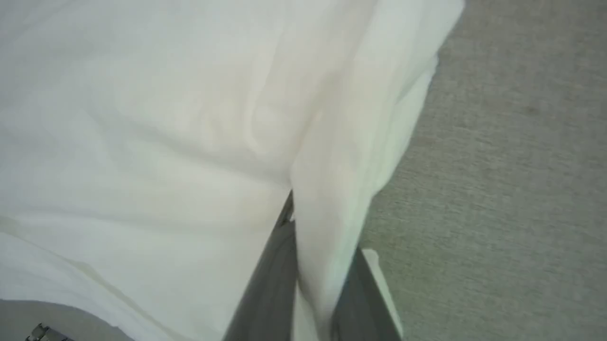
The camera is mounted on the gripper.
Q1. What's the distance from my viewpoint to the spot at pixel x=427, y=121? In centimetres, please. Number only.
A1. 10.2

Q2. What's the distance from my viewpoint to the spot at pixel x=146, y=253? In centimetres, please. Number only.
A2. 14.7

Q3. What's the distance from my viewpoint to the spot at pixel x=171, y=47? In centimetres, please. Number only.
A3. 13.6

Q4. What's the distance from my viewpoint to the spot at pixel x=503, y=57? In centimetres, please. Number only.
A4. 9.9

Q5. What's the distance from my viewpoint to the spot at pixel x=538, y=43? In centimetres, please. Number only.
A5. 9.7

Q6. What's the distance from my viewpoint to the spot at pixel x=488, y=315? In centimetres, please. Number only.
A6. 9.7

Q7. Guess how far the spot at pixel x=473, y=14 is from the lens. In centimetres, please. Number only.
A7. 10.1

Q8. need distance the spot at pixel x=503, y=57 to the spot at pixel x=488, y=315
In centimetres, please. Number only.
A8. 11.3

